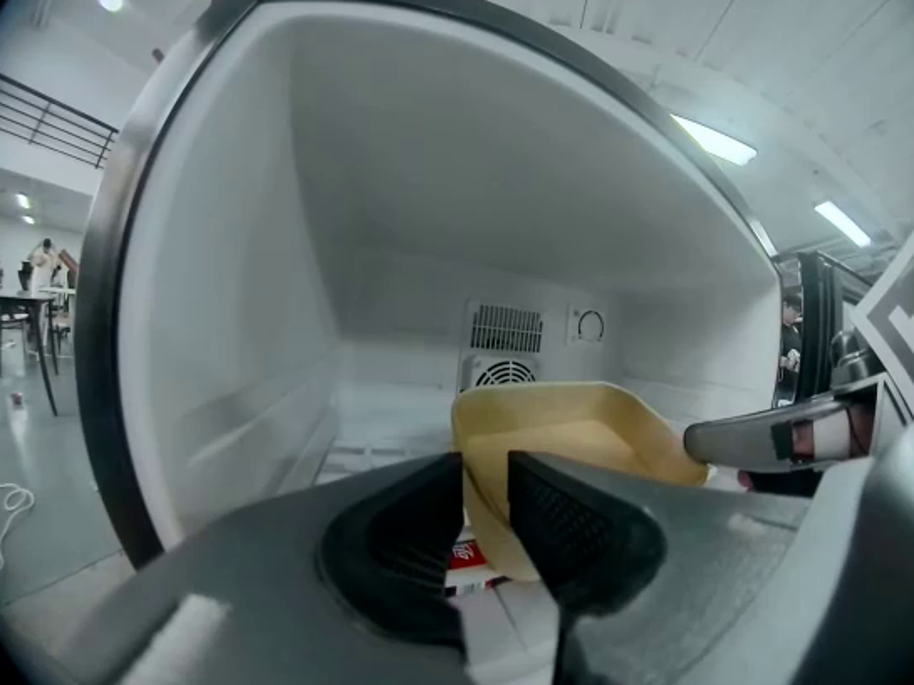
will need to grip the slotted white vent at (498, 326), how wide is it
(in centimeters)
4.7 cm
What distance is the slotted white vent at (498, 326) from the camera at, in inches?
10.9 in
